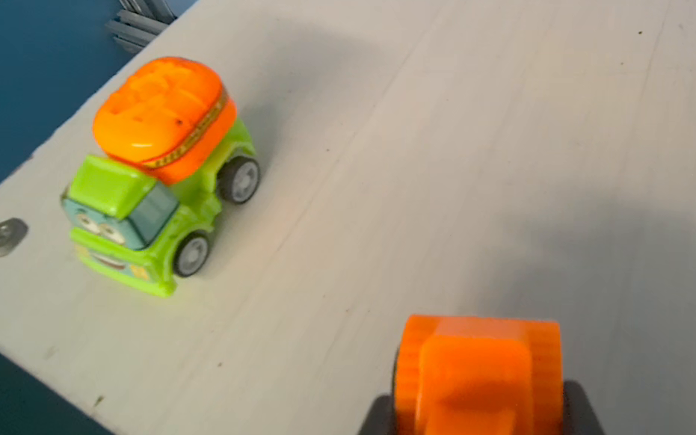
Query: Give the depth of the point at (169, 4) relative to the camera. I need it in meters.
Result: Along the camera's viewing axis, the point at (169, 4) is 0.639 m out.
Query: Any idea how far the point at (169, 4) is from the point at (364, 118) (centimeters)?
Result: The 3D distance between the point at (169, 4) and the point at (364, 118) comes to 56.7 cm.
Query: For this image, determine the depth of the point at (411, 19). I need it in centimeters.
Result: In this image, the depth of the point at (411, 19) is roughly 17.8 cm.
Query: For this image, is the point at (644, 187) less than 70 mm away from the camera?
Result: no
